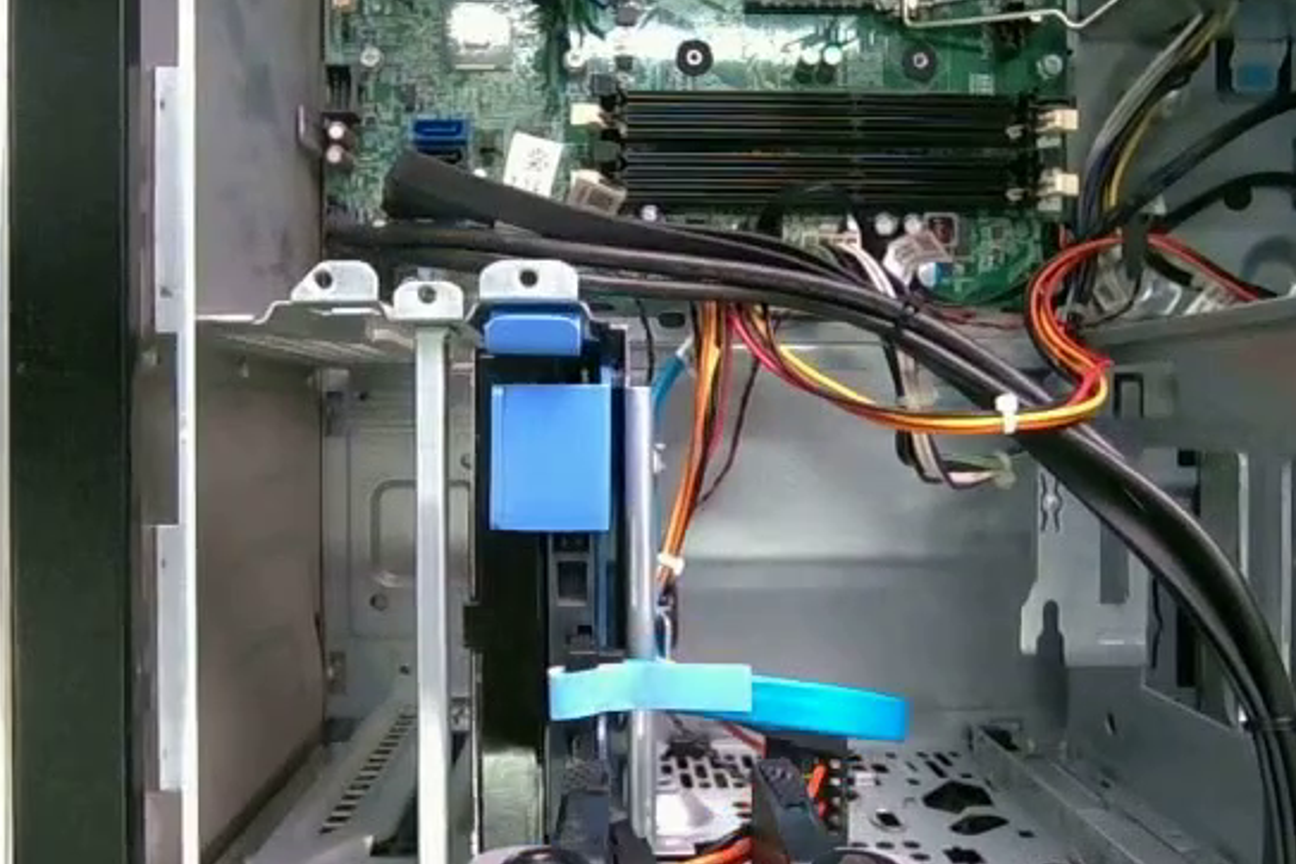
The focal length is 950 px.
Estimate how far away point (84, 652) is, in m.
0.15
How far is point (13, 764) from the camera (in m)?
0.15
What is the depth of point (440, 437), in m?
0.17
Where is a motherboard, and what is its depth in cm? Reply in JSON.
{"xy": [652, 32], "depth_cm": 30.8}
